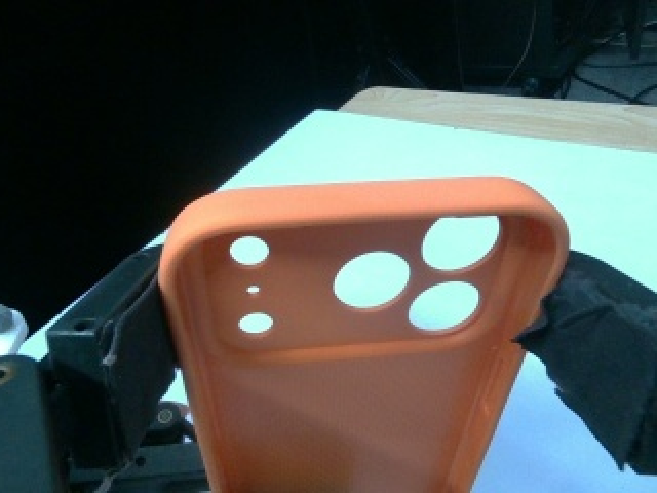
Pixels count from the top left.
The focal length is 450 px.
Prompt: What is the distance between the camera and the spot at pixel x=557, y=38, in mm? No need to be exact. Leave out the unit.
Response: 1443

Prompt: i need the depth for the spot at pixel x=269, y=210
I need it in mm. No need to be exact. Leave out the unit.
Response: 72

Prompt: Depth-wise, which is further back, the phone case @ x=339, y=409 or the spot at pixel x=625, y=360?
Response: phone case @ x=339, y=409

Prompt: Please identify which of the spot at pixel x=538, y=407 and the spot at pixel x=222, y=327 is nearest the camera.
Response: spot at pixel x=222, y=327

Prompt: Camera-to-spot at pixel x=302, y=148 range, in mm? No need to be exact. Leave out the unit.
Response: 503

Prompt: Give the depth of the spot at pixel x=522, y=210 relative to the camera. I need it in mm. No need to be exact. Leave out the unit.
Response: 76

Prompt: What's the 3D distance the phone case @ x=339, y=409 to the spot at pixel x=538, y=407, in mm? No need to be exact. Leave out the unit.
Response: 169

